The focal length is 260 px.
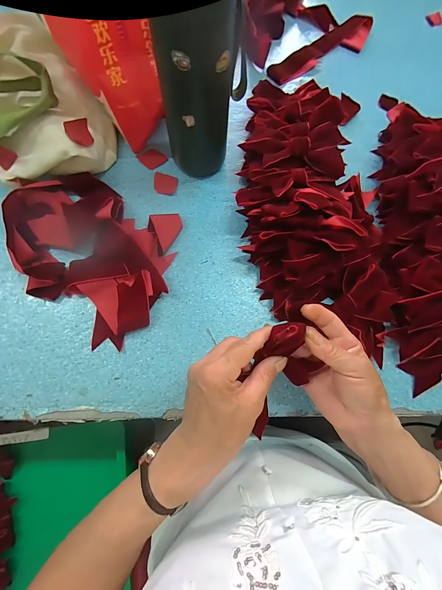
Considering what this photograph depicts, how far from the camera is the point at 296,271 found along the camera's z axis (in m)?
0.323

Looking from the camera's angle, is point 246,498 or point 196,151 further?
point 196,151

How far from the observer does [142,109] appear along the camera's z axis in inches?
13.80

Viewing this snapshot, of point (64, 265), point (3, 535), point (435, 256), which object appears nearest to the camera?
point (435, 256)

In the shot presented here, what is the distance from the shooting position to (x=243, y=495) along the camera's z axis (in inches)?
10.04

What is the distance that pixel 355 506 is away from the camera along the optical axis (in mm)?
215

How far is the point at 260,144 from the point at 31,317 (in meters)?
0.366

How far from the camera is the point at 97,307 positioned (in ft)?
1.106

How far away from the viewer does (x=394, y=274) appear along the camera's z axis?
331 mm

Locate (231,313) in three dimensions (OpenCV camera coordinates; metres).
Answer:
(0.013, 0.025, 0.346)

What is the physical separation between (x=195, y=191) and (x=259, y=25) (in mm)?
367

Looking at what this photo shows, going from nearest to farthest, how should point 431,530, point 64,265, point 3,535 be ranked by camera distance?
1. point 431,530
2. point 64,265
3. point 3,535

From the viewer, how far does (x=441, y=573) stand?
161 mm

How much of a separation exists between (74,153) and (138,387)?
310mm

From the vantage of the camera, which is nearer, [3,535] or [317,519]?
[317,519]

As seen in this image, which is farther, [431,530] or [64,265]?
[64,265]

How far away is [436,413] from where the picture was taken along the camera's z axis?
32.0cm

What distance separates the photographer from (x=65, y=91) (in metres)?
0.353

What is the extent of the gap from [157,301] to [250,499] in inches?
9.33

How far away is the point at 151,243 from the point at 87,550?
30.5cm

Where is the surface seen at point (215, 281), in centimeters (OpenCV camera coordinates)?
(-0.7, -1.8, 35.8)

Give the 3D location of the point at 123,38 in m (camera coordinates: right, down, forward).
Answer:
(-0.112, -0.295, 0.303)

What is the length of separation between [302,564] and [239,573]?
0.042m
